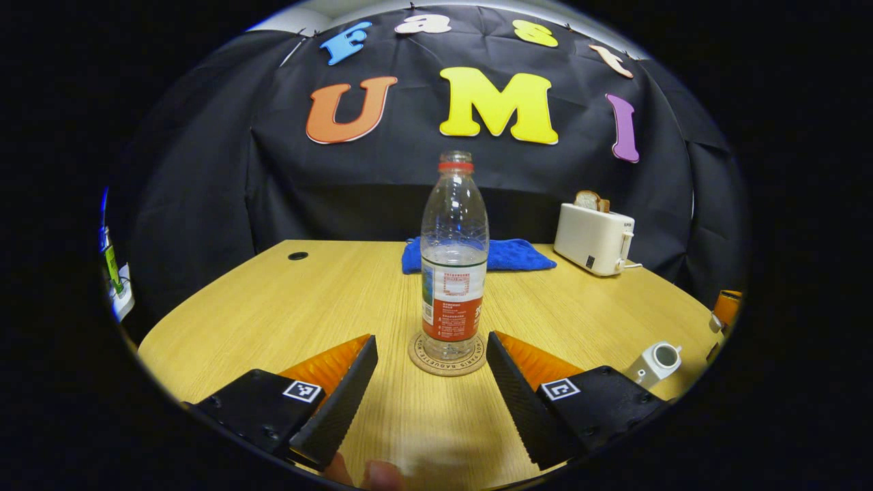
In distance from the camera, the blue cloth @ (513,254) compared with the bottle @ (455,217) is farther.
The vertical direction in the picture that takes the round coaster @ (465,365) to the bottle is up.
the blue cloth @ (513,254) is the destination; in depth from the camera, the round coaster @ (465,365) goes farther
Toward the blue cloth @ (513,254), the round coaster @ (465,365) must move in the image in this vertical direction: up.
